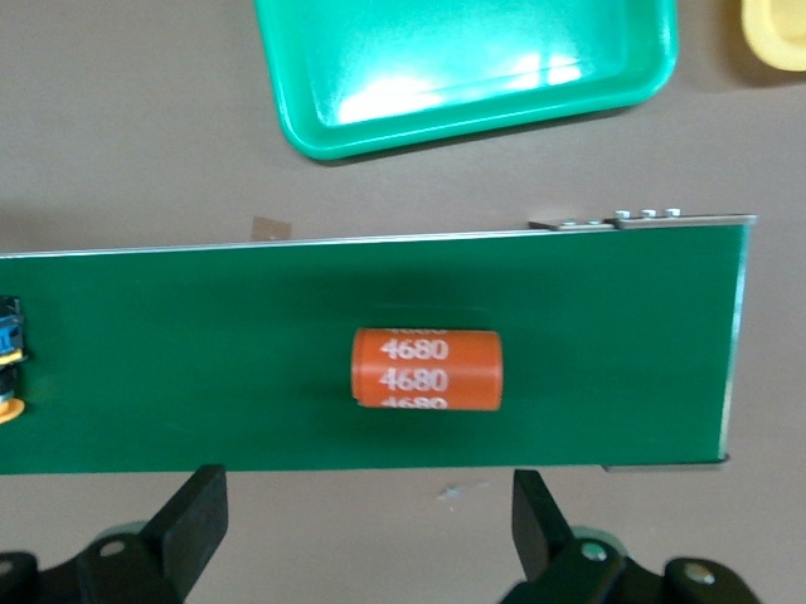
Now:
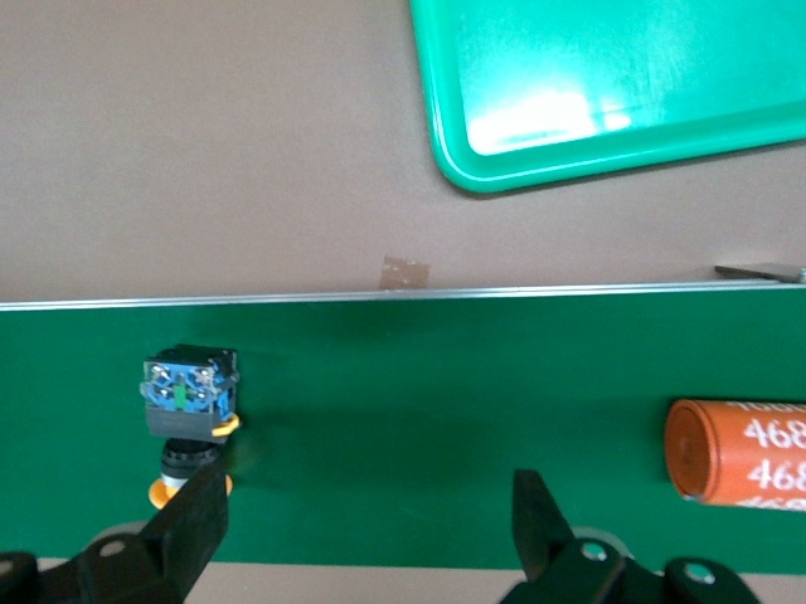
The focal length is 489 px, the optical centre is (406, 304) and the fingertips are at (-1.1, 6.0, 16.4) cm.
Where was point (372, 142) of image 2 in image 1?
[237, 117]
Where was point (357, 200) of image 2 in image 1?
[227, 168]
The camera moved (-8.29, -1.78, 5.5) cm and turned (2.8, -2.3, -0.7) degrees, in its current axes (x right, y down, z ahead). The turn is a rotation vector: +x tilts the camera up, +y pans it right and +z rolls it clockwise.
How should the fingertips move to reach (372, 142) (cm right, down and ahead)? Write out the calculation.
Same point in image 1: (237, 117)
Lens distortion: small
Without the rotation = (237, 117) rotated by (-2.8, 2.3, 0.7) degrees = (263, 144)
Disparity in x = 263 - 372 = -109 px
Pixels from centre = 263 - 406 = -143 px
Depth = (focal length * move right - pixels from centre * move ahead) / disparity = (489 * (-8.29) - (-143) * 5.5) / (-109) = (-4053.81 - (-786.5)) / (-109) = -3267.31 / (-109) = 30.0 cm
Right of the camera = (x - centre x) * depth / focal length = (372 - 406) * 30.0 / 489 = -2.1 cm
Down from the camera = (y - centre y) * depth / focal length = (142 - 304) * 30.0 / 489 = -9.9 cm
Offset = (right, down, depth) - fingertips = (-2.1, -9.9, 30.0) - (-1.1, 6.0, 16.4) = (-1.0, -15.9, 13.6) cm
Between the fingers? no
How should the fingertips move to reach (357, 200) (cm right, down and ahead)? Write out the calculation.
Same point in image 1: (227, 168)
Lens distortion: small
Without the rotation = (227, 168) rotated by (-2.8, 2.3, 0.7) degrees = (252, 193)
Disparity in x = 252 - 357 = -105 px
Pixels from centre = 252 - 406 = -154 px
Depth = (focal length * move right - pixels from centre * move ahead) / disparity = (489 * (-8.29) - (-154) * 5.5) / (-105) = (-4053.81 - (-847)) / (-105) = -3206.81 / (-105) = 30.5 cm
Right of the camera = (x - centre x) * depth / focal length = (357 - 406) * 30.5 / 489 = -3.1 cm
Down from the camera = (y - centre y) * depth / focal length = (200 - 304) * 30.5 / 489 = -6.5 cm
Offset = (right, down, depth) - fingertips = (-3.1, -6.5, 30.5) - (-1.1, 6.0, 16.4) = (-2.0, -12.5, 14.1) cm
Between the fingers? no
